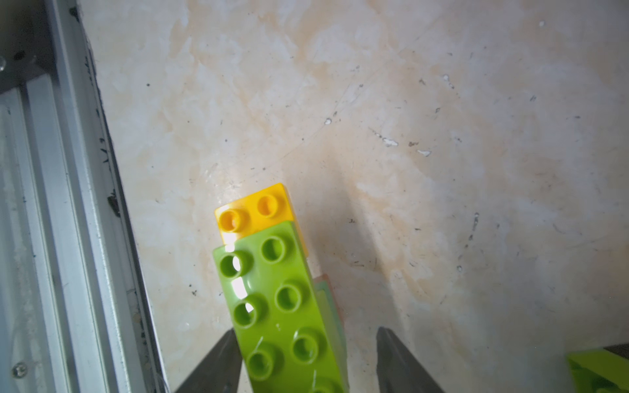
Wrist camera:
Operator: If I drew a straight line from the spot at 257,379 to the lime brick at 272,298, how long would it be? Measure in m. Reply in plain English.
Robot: distance from the spot at 257,379 to the lime brick at 272,298 is roughly 0.023 metres
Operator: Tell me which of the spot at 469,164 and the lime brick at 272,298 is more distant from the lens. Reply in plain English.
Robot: Seen from the camera, of the spot at 469,164 and the lime brick at 272,298 the further one is the spot at 469,164.
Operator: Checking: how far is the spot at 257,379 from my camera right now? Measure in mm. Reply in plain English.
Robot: The estimated depth of the spot at 257,379 from the camera is 71 millimetres.
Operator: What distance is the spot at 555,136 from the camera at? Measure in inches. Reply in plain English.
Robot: Relative to the camera, the spot at 555,136 sits at a depth of 5.1 inches.
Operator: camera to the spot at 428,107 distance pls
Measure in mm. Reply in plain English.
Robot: From where the picture was taken, the spot at 428,107 is about 140 millimetres away.
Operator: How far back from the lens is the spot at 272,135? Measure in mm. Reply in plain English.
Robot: Seen from the camera, the spot at 272,135 lies at a depth of 152 millimetres.
